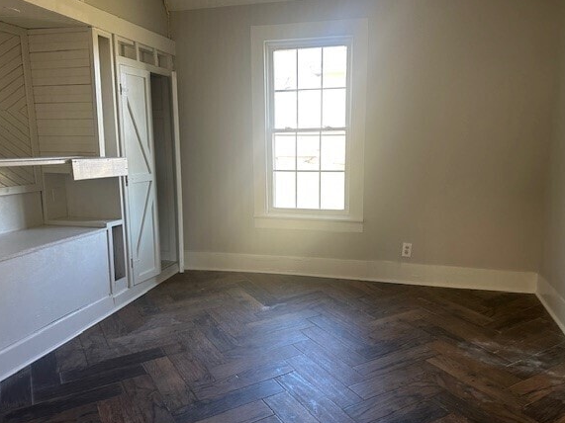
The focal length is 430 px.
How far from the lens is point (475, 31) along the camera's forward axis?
348cm

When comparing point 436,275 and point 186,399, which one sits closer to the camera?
point 186,399

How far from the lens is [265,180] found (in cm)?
413

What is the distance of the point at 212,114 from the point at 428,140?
199cm

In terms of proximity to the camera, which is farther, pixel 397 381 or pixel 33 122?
pixel 33 122

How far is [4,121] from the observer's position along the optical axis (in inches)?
118

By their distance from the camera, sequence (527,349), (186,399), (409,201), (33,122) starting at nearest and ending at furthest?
(186,399) → (527,349) → (33,122) → (409,201)

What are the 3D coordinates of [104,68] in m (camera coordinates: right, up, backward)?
(-1.32, 1.06, -3.23)

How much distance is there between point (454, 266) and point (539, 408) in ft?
5.89

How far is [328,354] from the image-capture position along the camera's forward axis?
2.66 m

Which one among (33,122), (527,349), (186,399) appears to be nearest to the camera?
(186,399)

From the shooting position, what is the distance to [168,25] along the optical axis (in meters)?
4.09

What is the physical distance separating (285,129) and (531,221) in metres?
2.26

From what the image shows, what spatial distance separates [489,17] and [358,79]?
43.8 inches

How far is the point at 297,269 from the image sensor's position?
165 inches

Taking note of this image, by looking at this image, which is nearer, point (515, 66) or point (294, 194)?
point (515, 66)

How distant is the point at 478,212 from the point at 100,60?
3.25 metres

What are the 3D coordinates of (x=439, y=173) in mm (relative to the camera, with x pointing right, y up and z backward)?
(1354, 328, -3720)

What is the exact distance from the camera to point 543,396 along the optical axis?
2.19 metres

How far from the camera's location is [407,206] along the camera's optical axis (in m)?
3.84

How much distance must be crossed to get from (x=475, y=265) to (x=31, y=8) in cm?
378

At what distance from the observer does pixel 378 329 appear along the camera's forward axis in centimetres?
298

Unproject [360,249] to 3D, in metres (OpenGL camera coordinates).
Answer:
(0.72, -0.35, -4.00)
